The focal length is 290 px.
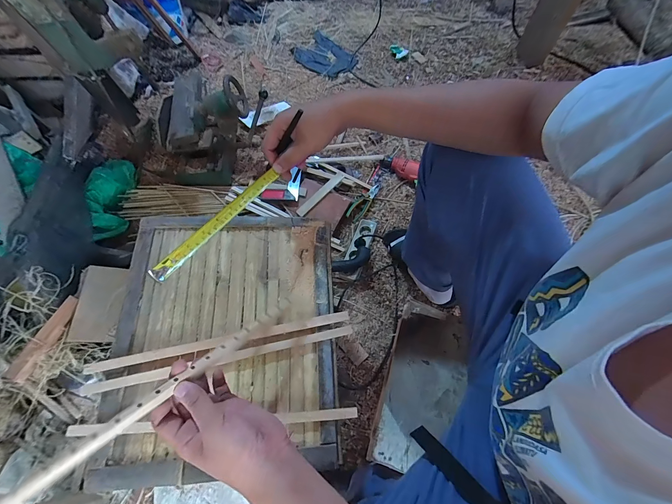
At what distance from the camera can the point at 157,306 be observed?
0.470 m

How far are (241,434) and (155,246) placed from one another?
0.372 m

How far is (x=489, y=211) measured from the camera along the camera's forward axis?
39.8cm

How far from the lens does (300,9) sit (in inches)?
56.96

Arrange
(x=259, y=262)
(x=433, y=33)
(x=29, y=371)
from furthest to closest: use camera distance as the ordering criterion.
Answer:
(x=433, y=33), (x=29, y=371), (x=259, y=262)

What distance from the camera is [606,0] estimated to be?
3.685ft

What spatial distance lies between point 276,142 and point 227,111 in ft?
1.796

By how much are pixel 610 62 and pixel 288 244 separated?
1.393 meters

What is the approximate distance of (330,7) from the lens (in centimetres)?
140.6

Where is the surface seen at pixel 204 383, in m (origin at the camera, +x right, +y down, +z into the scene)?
(-0.163, 0.162, 0.351)

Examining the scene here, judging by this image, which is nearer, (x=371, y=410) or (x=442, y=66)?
(x=371, y=410)

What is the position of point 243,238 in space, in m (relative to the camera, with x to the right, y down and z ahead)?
(-0.171, -0.026, 0.527)

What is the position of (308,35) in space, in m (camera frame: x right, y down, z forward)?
(-0.128, -1.019, 1.343)

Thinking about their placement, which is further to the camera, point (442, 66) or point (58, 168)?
point (442, 66)

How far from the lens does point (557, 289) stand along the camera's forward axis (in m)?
0.281

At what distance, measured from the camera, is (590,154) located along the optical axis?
0.838ft

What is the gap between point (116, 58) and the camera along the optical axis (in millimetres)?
656

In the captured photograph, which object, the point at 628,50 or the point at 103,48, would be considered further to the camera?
the point at 628,50

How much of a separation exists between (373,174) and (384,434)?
2.564 ft

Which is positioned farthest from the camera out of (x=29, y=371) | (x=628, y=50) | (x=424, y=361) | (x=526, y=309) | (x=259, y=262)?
(x=628, y=50)

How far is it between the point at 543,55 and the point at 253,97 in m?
1.123

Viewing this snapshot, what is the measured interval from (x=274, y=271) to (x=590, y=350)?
1.363 ft

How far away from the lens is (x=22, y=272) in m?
0.724
